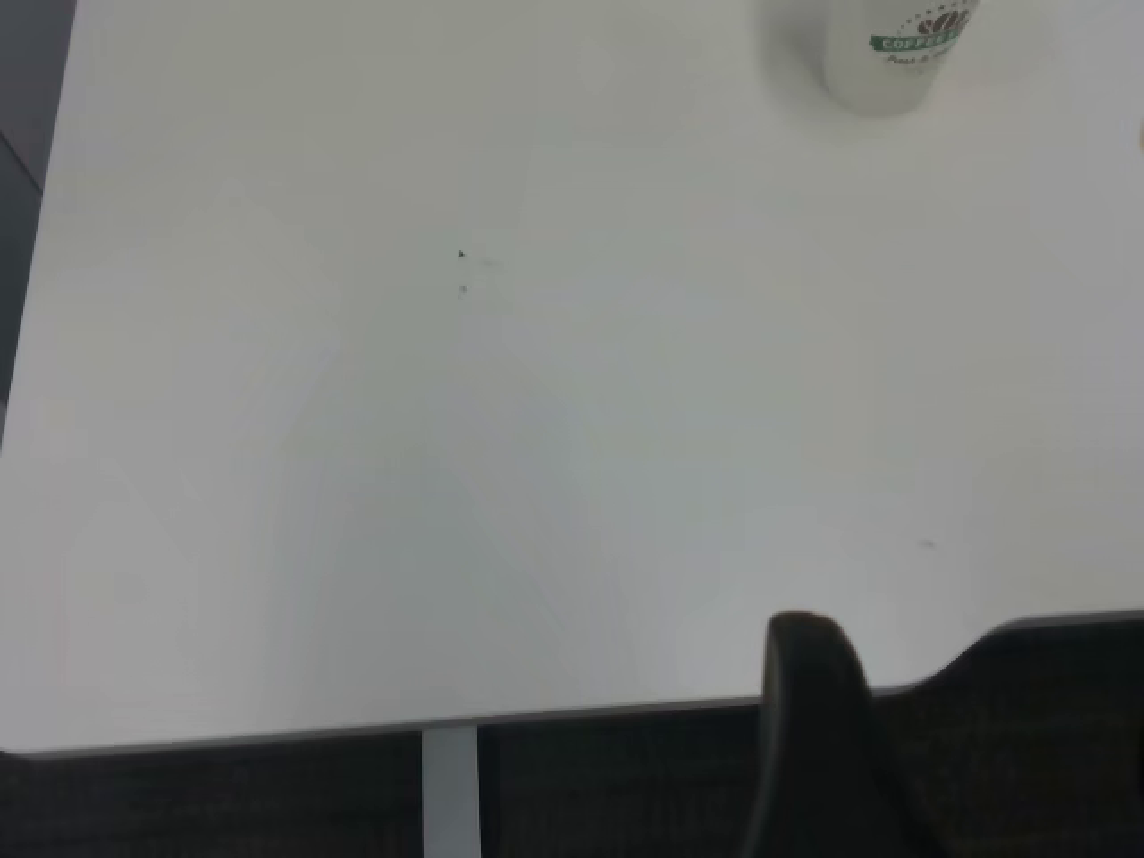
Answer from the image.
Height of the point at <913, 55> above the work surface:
4.4 cm
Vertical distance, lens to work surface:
47.0 cm
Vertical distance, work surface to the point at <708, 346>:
0.0 cm
